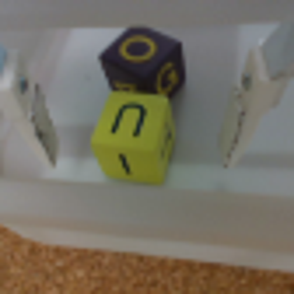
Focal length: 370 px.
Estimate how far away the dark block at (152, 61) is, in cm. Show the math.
True span ≈ 4.6 cm
Edge pixels: (103, 55), (183, 65)
Span in the image = √((183 − 103)² + (65 − 55)²) = 81 px
Depth = focal length × true span / span in the image = 370 × 4.6 / 81 = 21.0 cm
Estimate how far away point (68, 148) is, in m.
0.210
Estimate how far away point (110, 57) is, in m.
0.205
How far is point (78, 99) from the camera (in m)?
0.231
